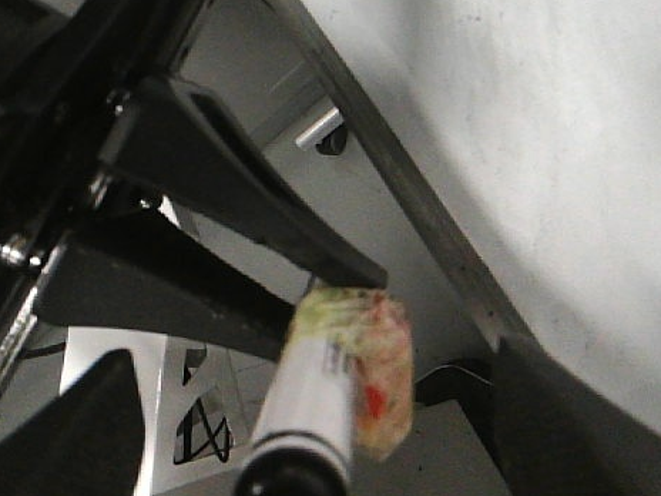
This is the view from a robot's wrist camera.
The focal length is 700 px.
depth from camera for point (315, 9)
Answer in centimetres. 32.1
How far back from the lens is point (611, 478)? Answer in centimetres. 7.7
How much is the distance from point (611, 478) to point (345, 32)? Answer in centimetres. 25.3
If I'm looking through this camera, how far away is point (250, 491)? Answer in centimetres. 9.5
